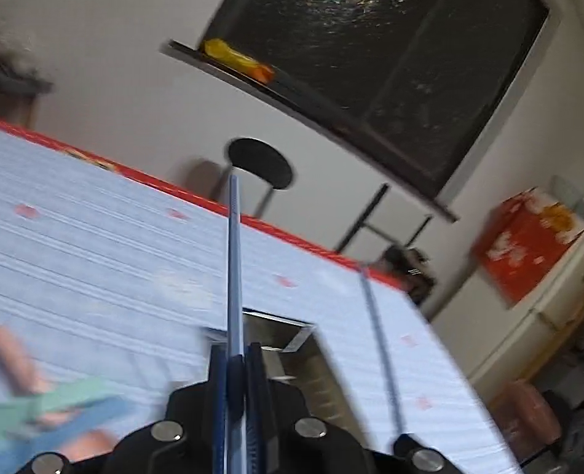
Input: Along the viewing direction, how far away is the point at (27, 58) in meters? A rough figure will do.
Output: 0.7 m
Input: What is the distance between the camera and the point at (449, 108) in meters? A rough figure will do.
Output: 1.7 m
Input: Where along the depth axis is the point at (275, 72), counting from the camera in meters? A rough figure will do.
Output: 1.4 m
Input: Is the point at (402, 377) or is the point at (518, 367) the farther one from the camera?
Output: the point at (518, 367)
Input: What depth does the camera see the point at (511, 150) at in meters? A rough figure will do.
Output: 1.8 m
